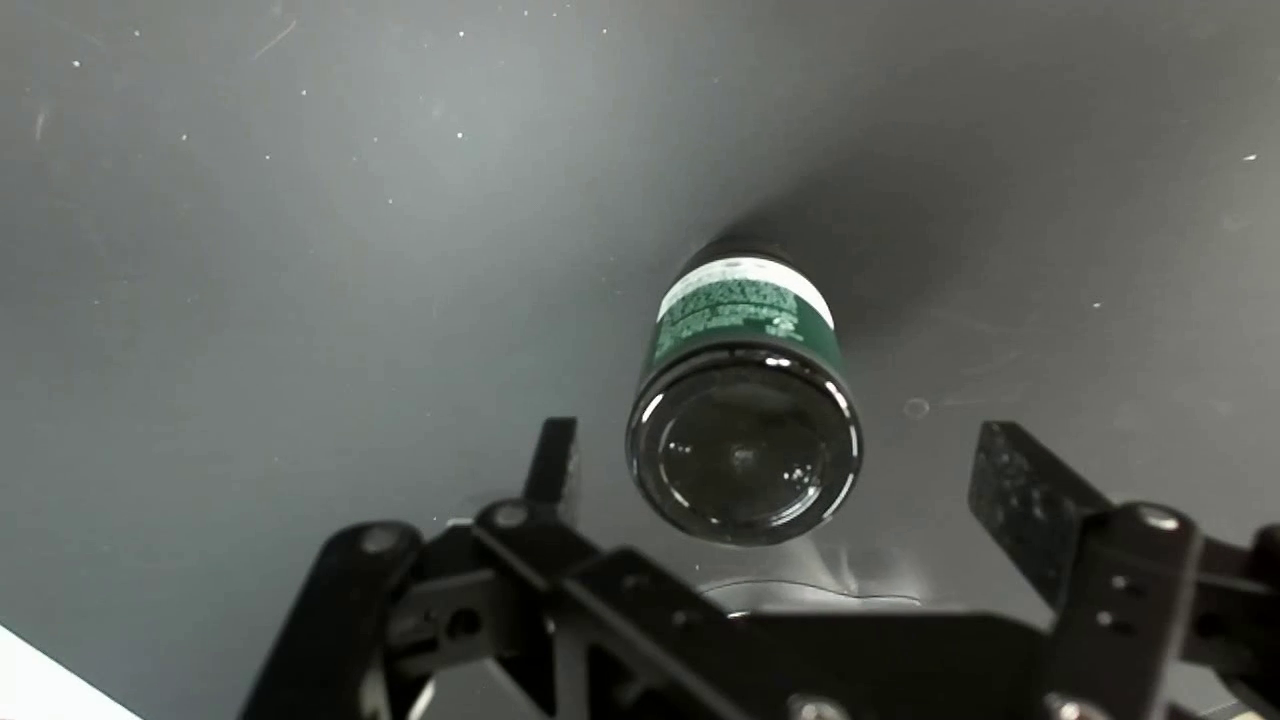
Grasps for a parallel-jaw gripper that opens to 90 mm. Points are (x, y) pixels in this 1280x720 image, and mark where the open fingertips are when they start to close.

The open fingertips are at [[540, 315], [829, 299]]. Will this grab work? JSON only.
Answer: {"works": false, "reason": "slips"}

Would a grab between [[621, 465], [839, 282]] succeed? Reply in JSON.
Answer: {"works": true}

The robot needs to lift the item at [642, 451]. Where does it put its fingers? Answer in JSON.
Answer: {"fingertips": [[600, 402], [886, 399]]}

